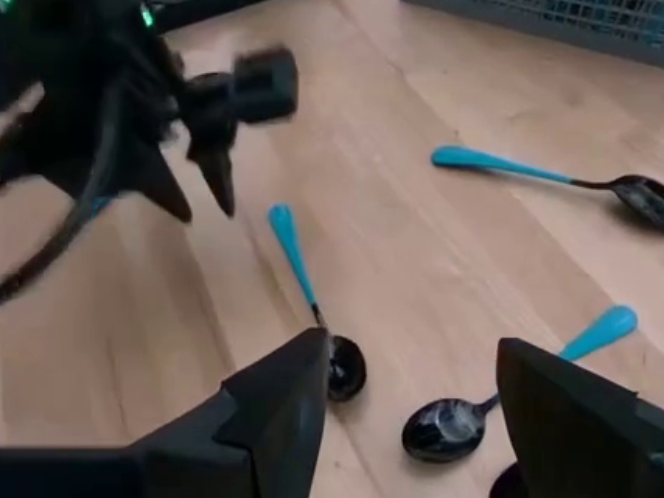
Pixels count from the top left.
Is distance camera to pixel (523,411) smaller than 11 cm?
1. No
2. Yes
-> 2
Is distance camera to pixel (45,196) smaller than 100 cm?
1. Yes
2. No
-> 1
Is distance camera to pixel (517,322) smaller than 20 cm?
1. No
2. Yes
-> 1
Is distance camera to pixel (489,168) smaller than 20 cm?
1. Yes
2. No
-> 2
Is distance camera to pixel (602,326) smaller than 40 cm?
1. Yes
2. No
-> 1
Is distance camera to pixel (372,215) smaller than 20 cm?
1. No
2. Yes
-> 1
